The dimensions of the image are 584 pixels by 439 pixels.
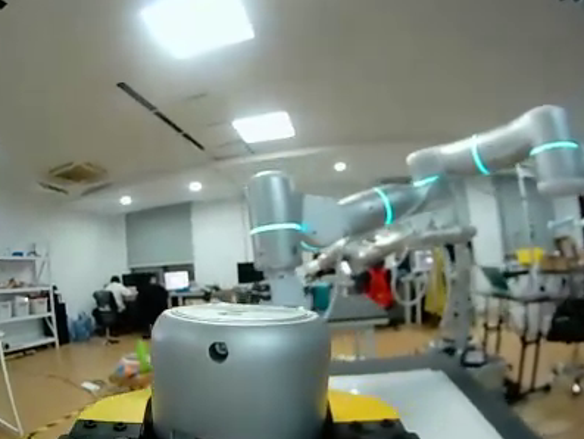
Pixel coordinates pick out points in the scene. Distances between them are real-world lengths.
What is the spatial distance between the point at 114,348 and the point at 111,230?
2441mm

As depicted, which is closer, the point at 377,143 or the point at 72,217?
the point at 377,143

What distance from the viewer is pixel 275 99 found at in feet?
9.537

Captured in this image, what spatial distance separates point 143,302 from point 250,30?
451.1cm

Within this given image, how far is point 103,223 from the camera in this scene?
199.52 inches

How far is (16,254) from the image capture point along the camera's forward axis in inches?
126.70

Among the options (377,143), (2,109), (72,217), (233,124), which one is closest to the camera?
(2,109)

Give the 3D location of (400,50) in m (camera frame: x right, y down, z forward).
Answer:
(0.944, -1.409, 2.220)

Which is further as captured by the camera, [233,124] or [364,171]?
[364,171]

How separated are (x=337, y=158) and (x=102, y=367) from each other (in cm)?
410.0

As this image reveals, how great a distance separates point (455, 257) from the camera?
2092 mm

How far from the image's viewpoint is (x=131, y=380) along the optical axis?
2.083 m

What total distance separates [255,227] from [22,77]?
8.189 ft

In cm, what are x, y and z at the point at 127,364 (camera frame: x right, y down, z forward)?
(-135.9, 120.1, 213.7)

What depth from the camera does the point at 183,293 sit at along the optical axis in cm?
477.3

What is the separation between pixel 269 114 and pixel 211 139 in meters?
0.836

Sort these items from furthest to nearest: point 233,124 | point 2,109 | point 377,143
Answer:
point 377,143 → point 233,124 → point 2,109

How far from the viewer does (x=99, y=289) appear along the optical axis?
4.665m

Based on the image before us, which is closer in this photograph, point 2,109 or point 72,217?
point 2,109

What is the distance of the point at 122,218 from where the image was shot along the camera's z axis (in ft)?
18.084

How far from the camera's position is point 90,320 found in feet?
14.194

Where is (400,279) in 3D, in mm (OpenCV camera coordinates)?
(1795, 918, 4814)

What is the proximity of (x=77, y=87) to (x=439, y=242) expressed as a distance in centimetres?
302.2
